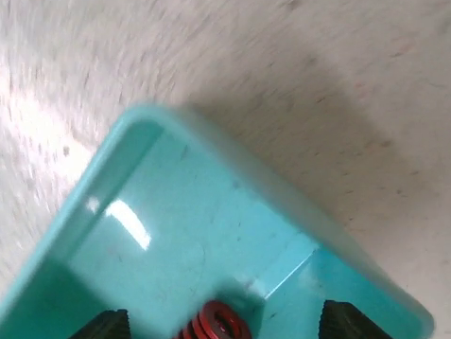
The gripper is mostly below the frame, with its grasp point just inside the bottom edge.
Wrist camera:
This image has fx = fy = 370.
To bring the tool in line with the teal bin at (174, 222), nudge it left.
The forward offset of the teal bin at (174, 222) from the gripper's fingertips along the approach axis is 74 millimetres.
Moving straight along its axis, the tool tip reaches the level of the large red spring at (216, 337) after 45 millimetres.
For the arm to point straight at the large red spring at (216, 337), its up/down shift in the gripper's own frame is 55 millimetres down.
